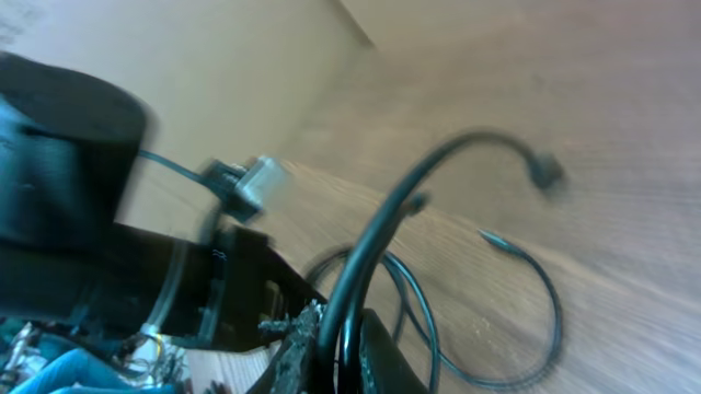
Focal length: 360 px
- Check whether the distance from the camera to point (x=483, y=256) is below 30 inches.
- Yes.
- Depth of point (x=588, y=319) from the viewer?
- Around 270 millimetres.
